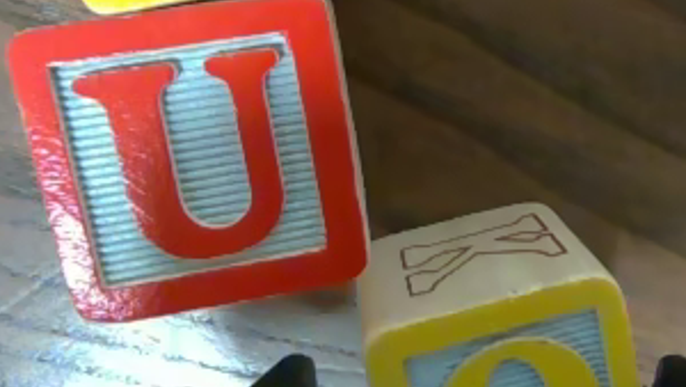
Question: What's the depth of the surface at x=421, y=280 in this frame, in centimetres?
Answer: 9.1 cm.

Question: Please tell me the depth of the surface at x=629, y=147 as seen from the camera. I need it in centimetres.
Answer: 10.7 cm.

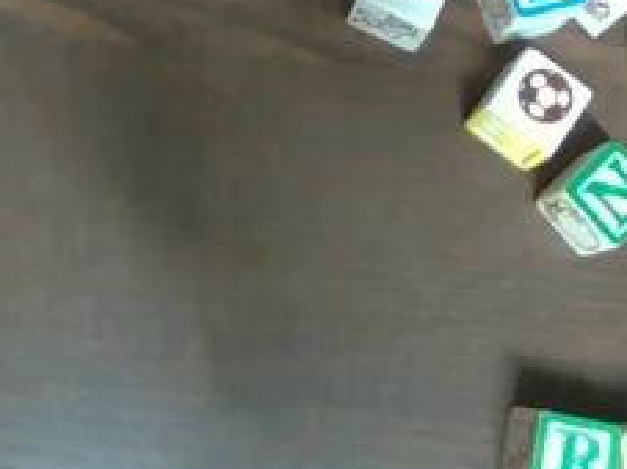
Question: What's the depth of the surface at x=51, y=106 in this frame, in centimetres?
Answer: 33.1 cm.

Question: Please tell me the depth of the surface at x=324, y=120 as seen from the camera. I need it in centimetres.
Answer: 34.4 cm.

